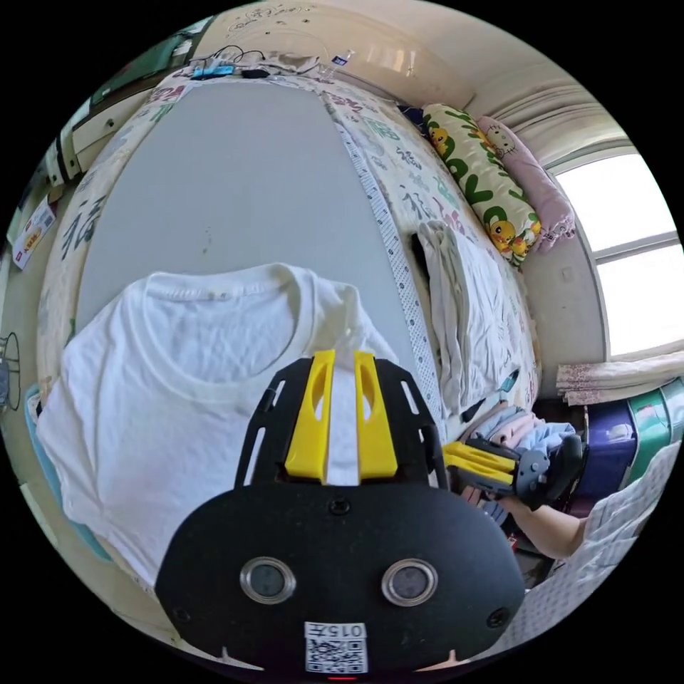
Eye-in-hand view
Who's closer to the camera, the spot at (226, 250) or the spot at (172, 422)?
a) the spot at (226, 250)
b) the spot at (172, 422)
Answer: b
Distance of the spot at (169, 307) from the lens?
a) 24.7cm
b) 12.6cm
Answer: b
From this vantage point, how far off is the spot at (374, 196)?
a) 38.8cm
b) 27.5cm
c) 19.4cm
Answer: b
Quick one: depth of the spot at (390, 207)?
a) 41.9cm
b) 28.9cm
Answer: b
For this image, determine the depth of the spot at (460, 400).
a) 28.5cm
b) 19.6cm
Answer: a
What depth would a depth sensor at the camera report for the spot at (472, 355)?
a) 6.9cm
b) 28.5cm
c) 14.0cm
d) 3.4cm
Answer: b
